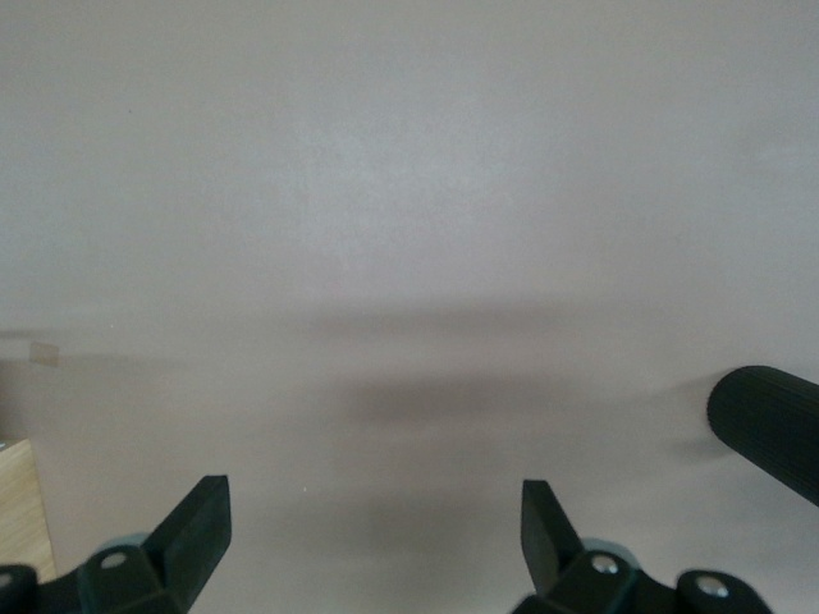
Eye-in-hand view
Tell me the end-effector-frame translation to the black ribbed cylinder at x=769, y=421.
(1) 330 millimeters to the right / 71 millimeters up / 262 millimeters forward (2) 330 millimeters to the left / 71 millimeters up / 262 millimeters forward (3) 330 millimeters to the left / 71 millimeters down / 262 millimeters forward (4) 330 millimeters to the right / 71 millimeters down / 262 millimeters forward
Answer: (4) 330 millimeters to the right / 71 millimeters down / 262 millimeters forward
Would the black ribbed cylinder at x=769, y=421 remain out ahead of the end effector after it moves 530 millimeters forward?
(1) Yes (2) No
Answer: (2) No
